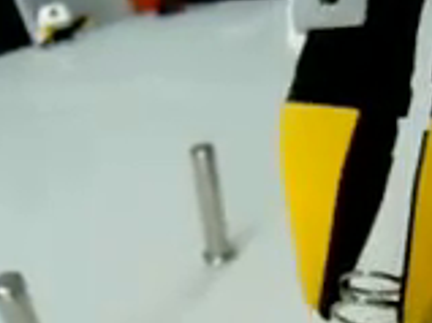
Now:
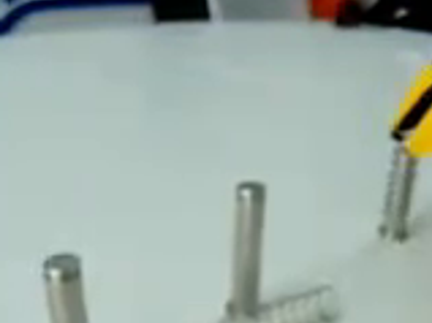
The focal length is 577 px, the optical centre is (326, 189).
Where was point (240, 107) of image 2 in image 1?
[54, 139]
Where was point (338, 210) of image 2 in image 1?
[157, 242]
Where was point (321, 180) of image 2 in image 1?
[138, 207]
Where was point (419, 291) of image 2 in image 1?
out of view
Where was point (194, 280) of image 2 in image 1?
out of view
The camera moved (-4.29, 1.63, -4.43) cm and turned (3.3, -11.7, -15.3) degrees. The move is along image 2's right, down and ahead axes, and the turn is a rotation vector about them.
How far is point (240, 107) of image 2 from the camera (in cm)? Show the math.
In image 1: (54, 139)
Lens distortion: too large to triangulate
Depth ≈ 58.1 cm
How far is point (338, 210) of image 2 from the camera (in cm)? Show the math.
In image 1: (157, 242)
Lens distortion: too large to triangulate
Depth ≈ 35.7 cm
